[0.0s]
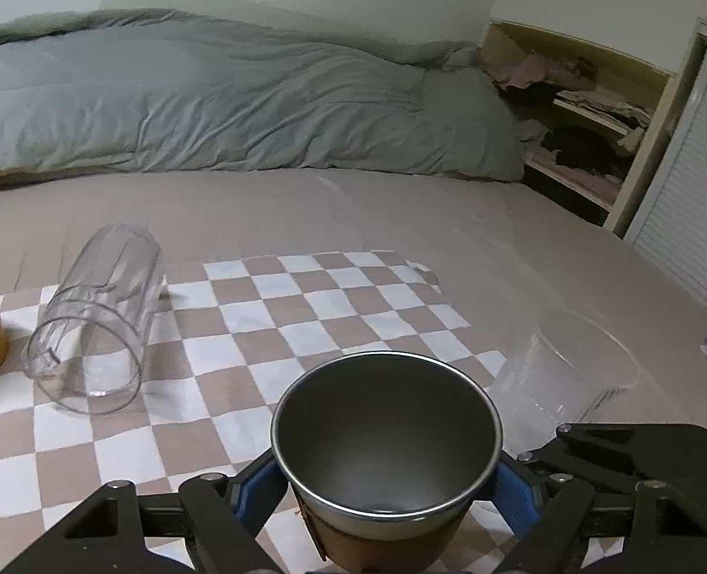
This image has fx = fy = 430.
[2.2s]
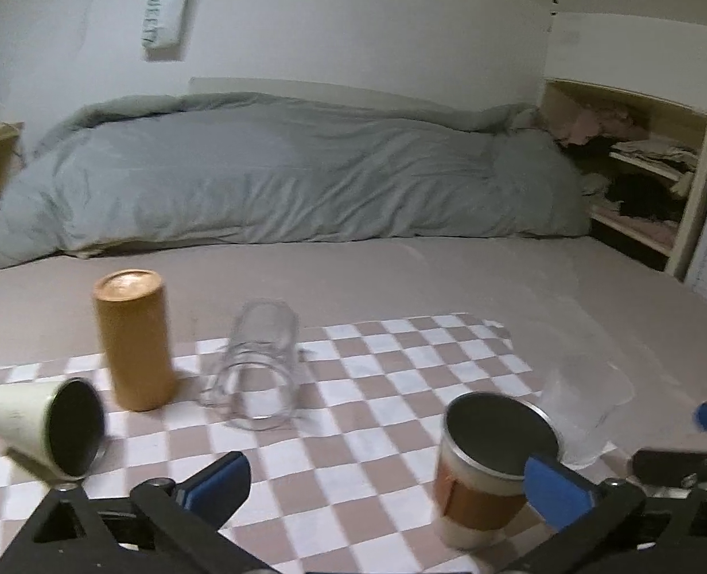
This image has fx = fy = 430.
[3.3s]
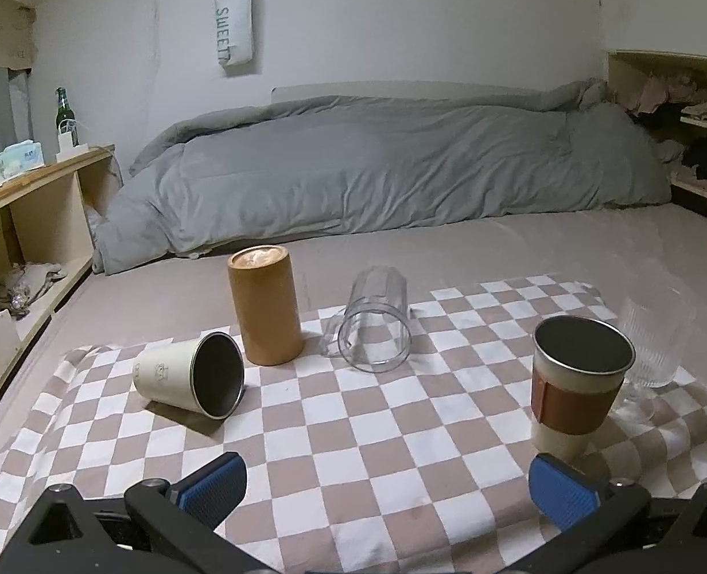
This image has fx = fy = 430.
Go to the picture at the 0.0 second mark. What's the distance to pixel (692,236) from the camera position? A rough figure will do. 101 cm.
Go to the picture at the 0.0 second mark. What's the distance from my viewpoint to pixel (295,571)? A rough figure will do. 18 cm.
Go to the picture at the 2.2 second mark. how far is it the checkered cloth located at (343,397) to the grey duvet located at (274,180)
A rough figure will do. 76 cm.
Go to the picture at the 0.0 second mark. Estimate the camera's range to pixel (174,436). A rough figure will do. 23 cm.
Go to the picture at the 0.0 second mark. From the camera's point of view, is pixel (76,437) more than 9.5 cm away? Yes.
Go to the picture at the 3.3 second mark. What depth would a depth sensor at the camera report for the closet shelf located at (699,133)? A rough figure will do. 133 cm.
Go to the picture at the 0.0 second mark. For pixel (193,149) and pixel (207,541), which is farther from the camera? Pixel (193,149).
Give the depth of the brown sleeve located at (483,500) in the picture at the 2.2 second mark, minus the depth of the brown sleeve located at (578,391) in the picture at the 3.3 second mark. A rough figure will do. -4 cm.
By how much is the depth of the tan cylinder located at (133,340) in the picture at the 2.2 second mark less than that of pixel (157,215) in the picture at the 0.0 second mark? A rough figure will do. 31 cm.
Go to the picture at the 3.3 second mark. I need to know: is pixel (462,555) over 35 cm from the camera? No.
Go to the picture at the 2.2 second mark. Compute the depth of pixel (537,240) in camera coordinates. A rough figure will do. 134 cm.
